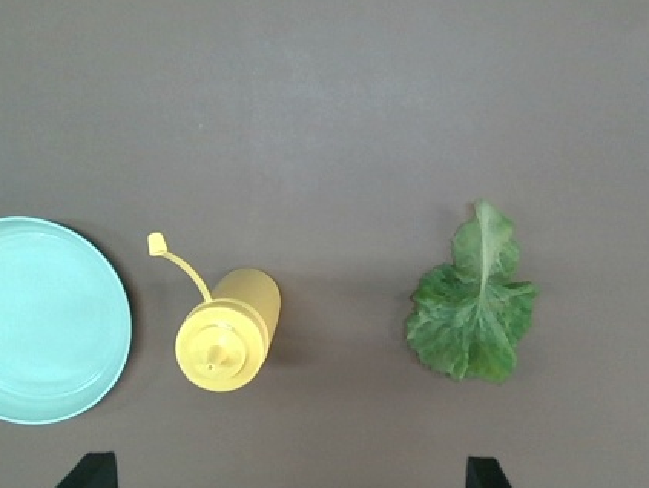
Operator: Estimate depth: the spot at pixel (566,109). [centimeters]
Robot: 54.0 cm.
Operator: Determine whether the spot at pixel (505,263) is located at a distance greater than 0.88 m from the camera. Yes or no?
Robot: No.
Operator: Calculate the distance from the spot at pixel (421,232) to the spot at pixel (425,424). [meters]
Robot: 0.190 m.
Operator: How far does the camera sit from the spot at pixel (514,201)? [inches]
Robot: 21.7 in.
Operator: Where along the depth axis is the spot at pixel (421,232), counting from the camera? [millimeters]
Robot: 557 mm.
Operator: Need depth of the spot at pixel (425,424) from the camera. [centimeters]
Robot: 57.9 cm.
